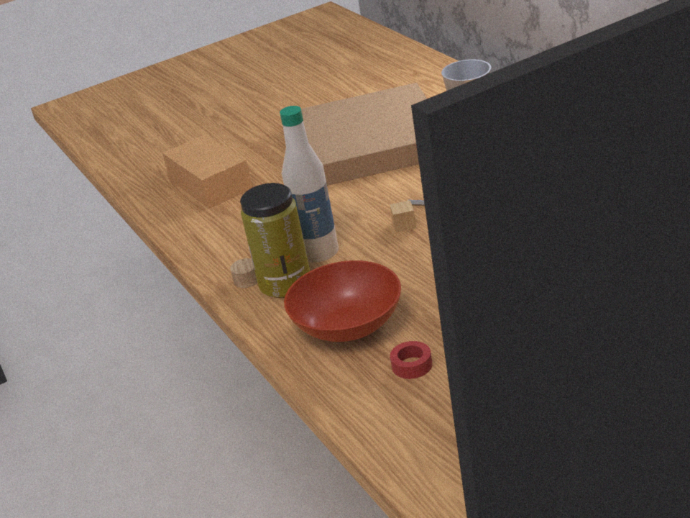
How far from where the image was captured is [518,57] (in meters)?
2.057

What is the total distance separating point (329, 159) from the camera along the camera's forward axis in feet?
5.769

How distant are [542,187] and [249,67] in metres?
1.515

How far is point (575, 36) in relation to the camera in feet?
6.167

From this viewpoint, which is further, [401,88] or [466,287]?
[401,88]

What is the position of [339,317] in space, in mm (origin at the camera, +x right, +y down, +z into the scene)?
(-7, 79, 1454)

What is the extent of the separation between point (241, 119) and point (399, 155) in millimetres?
403

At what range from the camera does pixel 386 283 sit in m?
1.456

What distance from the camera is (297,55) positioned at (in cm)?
225.3

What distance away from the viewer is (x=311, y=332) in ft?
4.515

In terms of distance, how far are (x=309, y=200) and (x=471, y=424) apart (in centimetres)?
70.8

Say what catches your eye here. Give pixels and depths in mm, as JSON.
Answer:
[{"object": "jar", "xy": [274, 237], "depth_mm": 1460}, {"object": "block", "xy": [402, 216], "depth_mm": 1604}]

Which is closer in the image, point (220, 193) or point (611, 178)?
point (611, 178)

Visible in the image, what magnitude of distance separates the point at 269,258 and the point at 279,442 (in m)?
1.046

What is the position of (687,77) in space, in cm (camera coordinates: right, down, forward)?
(26.2, -13.9, 82.9)

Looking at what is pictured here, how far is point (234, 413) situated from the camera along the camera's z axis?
8.358 ft

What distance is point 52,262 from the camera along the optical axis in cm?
326.4

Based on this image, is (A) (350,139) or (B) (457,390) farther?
(A) (350,139)
